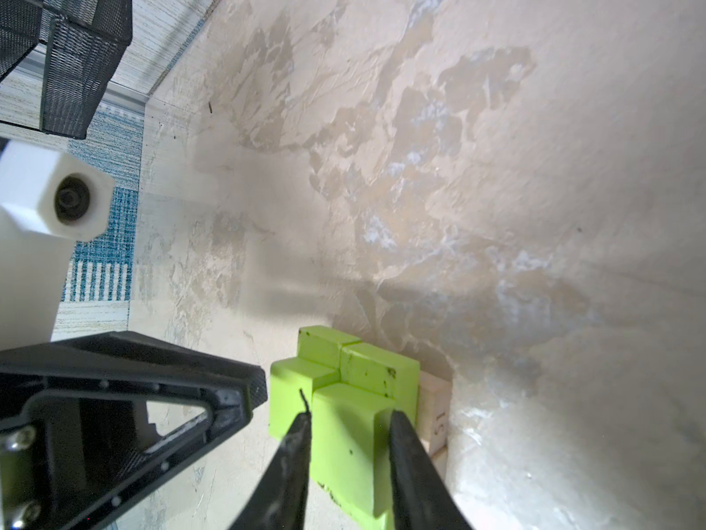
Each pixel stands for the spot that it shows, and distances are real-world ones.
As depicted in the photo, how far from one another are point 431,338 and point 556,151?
0.262ft

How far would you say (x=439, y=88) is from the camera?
13.3 cm

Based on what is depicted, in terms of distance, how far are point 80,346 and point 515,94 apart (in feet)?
0.646

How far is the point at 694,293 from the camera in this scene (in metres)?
0.080

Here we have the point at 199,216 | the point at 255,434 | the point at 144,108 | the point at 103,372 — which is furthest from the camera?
the point at 144,108

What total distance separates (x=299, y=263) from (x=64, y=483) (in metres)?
0.135

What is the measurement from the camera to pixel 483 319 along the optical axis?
11.6 centimetres

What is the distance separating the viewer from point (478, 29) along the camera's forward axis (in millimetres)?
122

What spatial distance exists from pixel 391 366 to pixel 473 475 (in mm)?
53

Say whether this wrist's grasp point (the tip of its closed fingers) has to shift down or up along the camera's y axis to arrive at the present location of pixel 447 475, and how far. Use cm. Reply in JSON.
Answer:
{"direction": "down", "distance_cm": 3.1}

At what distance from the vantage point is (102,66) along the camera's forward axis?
0.909 ft

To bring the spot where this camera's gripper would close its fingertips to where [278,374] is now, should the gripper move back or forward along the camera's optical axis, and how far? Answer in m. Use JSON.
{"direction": "forward", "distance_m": 0.033}

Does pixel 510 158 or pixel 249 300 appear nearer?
pixel 510 158

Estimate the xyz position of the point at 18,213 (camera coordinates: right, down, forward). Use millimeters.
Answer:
(-124, -18, 109)

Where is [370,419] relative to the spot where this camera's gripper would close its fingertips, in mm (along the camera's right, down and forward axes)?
(8, -3, 1)

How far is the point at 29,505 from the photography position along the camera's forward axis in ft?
0.308

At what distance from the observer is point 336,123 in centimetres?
17.9

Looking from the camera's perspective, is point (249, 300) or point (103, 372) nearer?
point (103, 372)

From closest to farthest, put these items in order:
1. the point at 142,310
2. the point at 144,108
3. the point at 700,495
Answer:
the point at 700,495, the point at 142,310, the point at 144,108

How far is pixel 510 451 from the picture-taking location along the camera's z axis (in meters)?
0.108

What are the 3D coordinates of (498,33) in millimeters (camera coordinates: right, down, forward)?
(57, -85, 117)

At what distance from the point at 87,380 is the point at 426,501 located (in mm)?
113

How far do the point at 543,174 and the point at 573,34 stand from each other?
0.144 feet

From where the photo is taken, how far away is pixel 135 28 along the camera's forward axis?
414 mm

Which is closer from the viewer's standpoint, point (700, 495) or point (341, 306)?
point (700, 495)

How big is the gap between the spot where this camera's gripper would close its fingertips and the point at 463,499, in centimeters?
6.2

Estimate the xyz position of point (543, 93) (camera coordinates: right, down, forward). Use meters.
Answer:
(0.067, -0.057, 0.106)
